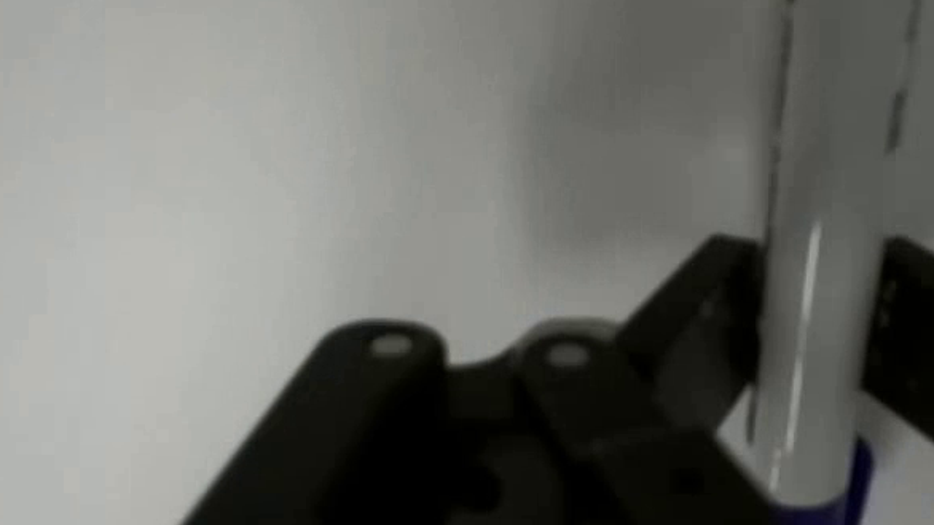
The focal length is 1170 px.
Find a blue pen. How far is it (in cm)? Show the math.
Position in the image: (835, 166)
Endpoints: (768, 164), (889, 175)
Apparent span = sqrt((889 - 768)^2 + (175 - 164)^2) = 121 px
True span ≈ 1.5 cm
Depth = focal length * true span / apparent span = 1170 * 1.5 / 121 = 14.5 cm
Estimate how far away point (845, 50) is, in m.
0.138
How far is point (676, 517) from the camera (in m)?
0.094
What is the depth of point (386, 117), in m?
0.174
